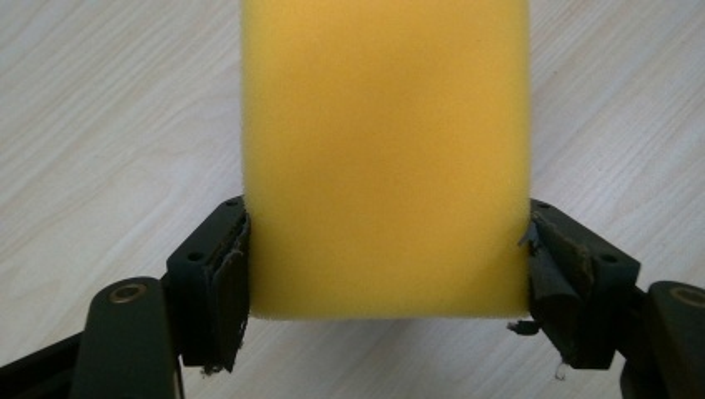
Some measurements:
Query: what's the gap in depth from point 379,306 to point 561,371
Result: Approximately 68 millimetres.
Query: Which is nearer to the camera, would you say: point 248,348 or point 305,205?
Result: Point 305,205.
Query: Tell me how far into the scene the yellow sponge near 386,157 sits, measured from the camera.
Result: Approximately 84 millimetres.
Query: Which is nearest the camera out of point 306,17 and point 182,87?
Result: Point 306,17.
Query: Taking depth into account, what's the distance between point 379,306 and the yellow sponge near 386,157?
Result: Approximately 35 millimetres.
